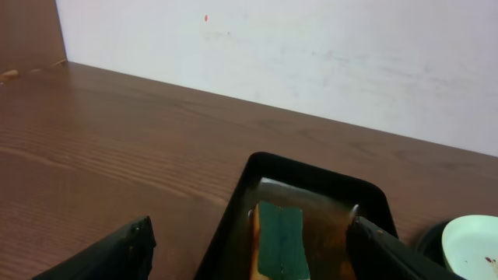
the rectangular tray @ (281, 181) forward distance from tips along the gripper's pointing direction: 238 mm.
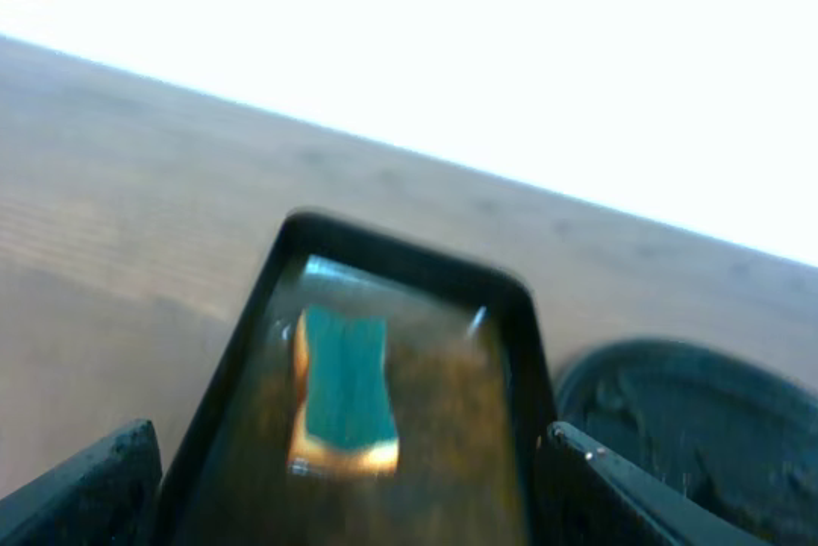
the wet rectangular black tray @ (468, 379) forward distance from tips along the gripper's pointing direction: 193 mm.
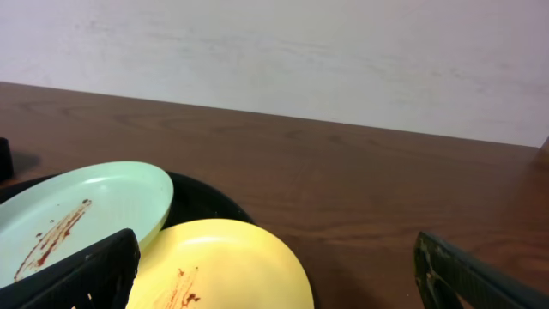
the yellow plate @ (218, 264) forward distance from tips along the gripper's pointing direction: 121 mm.
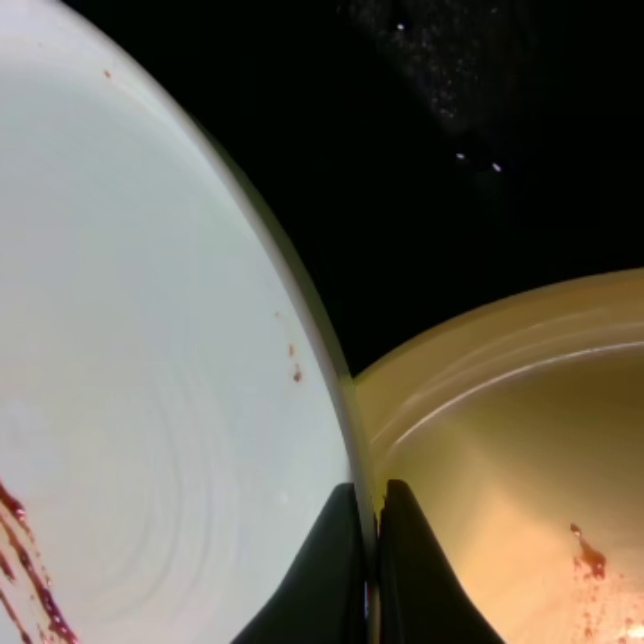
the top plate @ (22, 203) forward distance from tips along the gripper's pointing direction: 49 mm.
